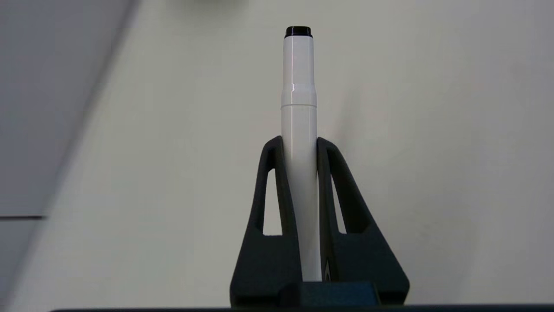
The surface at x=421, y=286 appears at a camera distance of 7.8 inches.
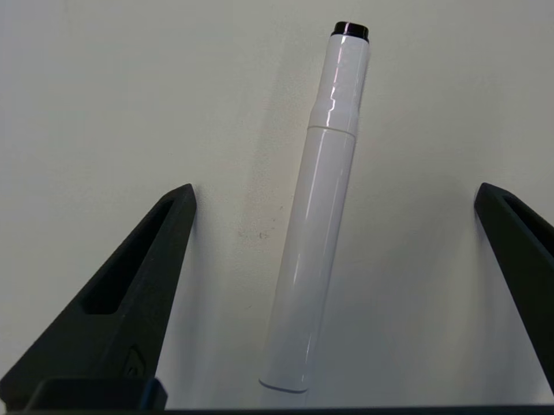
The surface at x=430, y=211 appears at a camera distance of 5.0 inches.
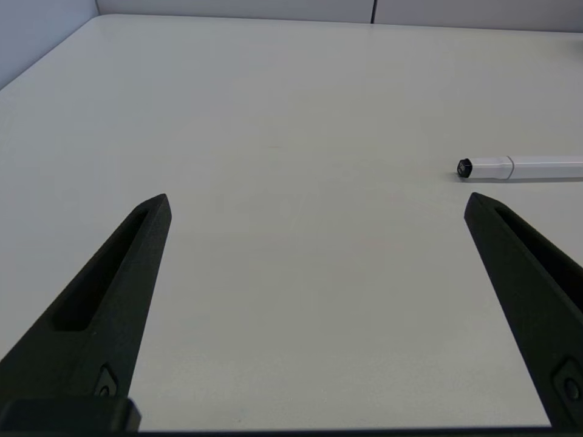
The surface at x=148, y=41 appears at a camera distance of 21.3 inches.
